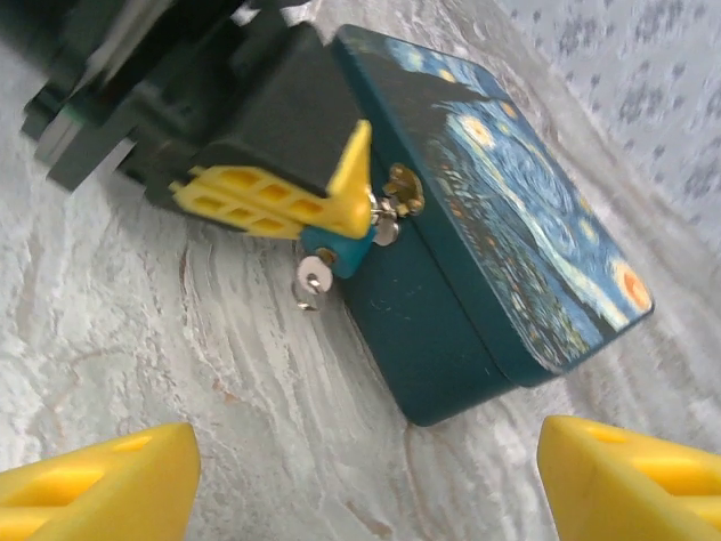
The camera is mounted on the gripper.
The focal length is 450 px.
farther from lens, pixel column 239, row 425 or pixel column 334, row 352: pixel column 334, row 352
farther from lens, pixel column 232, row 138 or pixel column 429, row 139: pixel column 429, row 139
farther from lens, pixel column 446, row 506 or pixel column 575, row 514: pixel column 446, row 506
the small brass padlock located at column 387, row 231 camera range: 7 inches
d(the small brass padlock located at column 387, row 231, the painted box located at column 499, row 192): 2 inches
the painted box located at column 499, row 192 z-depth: 8 inches
